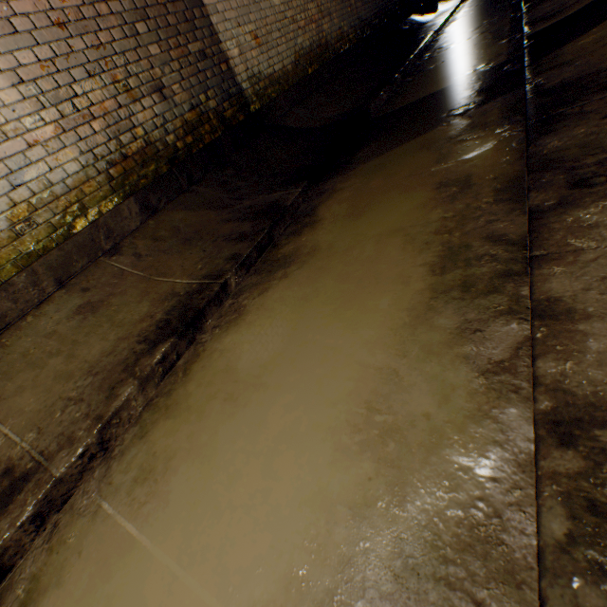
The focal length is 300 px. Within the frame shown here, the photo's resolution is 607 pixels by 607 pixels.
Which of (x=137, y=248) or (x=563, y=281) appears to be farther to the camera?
(x=137, y=248)

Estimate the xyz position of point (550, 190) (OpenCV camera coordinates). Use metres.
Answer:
(1.02, -0.47, 1.25)

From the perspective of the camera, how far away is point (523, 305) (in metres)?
1.07

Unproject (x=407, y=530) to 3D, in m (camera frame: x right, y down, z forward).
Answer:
(0.26, 0.56, 0.75)

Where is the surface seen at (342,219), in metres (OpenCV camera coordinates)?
(0.29, -0.61, 2.20)

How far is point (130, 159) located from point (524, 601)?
3.77 m

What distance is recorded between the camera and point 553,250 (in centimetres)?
102

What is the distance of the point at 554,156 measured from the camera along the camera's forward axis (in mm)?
1406

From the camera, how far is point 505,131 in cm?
210

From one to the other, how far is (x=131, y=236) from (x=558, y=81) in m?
3.43

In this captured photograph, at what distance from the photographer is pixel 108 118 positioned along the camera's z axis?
282cm

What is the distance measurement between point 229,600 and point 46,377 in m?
1.78

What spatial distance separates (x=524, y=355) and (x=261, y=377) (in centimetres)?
99

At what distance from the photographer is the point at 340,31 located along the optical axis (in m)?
6.46

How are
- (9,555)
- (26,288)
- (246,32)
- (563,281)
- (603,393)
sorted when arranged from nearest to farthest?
(603,393) < (563,281) < (9,555) < (26,288) < (246,32)

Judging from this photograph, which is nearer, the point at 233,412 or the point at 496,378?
the point at 496,378

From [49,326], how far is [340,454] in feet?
7.44

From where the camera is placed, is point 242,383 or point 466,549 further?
point 242,383

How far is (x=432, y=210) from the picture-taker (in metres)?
1.77

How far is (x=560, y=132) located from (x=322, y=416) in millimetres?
1817

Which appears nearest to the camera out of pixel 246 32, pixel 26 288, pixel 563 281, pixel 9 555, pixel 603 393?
pixel 603 393

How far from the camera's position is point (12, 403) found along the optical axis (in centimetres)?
178

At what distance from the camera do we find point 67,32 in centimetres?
257
